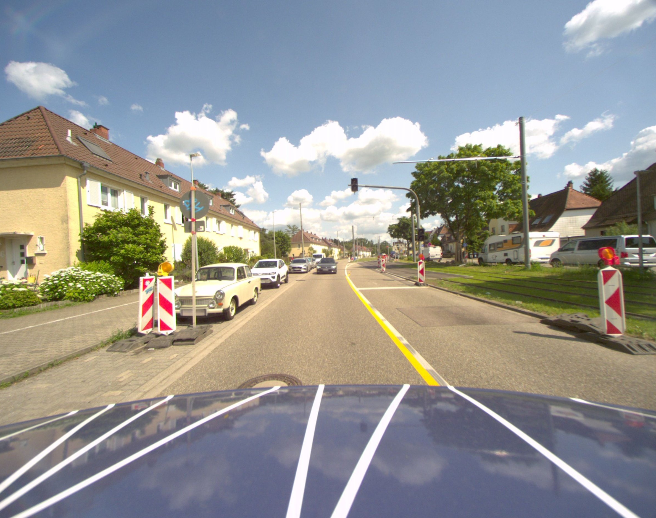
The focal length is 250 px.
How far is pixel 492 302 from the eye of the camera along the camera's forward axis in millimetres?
8272

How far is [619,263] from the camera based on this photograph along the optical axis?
13.5m

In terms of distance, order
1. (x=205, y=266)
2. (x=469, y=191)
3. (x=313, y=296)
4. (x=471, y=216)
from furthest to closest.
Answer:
1. (x=471, y=216)
2. (x=469, y=191)
3. (x=205, y=266)
4. (x=313, y=296)

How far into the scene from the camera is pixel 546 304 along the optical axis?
791cm

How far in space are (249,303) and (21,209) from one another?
12.7 m

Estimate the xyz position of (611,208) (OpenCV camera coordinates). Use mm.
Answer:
(30291, -5385, 27693)

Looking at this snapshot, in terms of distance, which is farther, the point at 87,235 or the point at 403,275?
the point at 403,275

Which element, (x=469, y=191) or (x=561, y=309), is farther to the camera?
(x=469, y=191)

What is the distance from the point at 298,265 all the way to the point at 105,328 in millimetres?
17816

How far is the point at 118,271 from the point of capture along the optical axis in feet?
37.3

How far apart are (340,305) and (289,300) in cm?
237

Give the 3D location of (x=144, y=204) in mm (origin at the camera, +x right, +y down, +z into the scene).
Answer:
(-11861, -3487, 15855)

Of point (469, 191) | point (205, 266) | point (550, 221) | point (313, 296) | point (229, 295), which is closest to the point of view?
point (229, 295)

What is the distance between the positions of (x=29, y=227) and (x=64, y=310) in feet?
21.2

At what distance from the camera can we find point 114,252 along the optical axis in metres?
11.0

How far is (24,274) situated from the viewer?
37.5 ft

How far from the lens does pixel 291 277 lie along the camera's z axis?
66.9ft

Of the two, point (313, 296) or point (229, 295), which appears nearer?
point (229, 295)

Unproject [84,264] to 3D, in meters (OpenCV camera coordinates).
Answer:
(-11.74, 0.28, 11.79)

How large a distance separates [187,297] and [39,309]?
6.71m

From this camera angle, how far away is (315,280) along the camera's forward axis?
17429mm

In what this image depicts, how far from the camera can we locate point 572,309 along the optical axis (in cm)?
712

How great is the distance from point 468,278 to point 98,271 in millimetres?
19158
